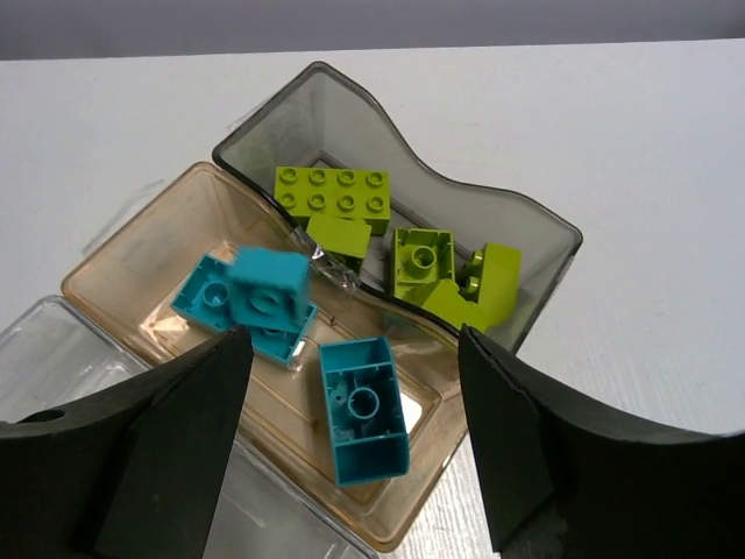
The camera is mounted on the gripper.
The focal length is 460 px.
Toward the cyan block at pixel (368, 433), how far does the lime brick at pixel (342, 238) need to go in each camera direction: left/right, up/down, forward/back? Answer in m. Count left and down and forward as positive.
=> [-0.013, 0.086, -0.037]
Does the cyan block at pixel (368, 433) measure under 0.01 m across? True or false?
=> False
